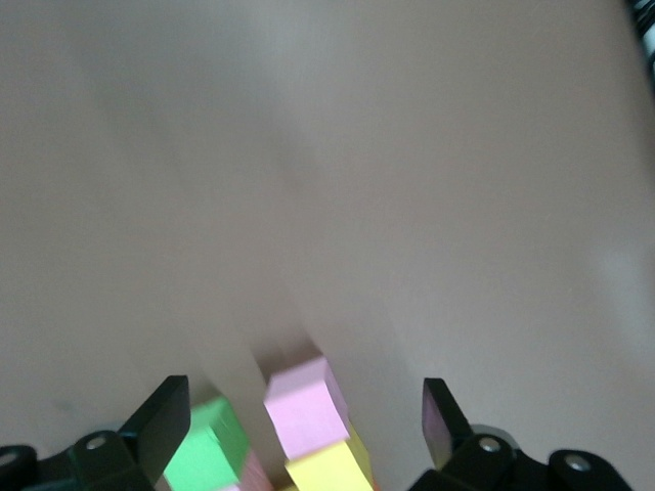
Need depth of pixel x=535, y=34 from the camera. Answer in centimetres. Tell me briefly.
38.3 centimetres.
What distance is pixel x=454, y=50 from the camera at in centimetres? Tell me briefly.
38.4 centimetres from the camera.
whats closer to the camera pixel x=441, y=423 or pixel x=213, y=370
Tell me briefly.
Pixel x=441, y=423 is the nearer one.
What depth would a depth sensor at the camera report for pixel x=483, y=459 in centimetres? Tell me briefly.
Approximately 9.7 centimetres.
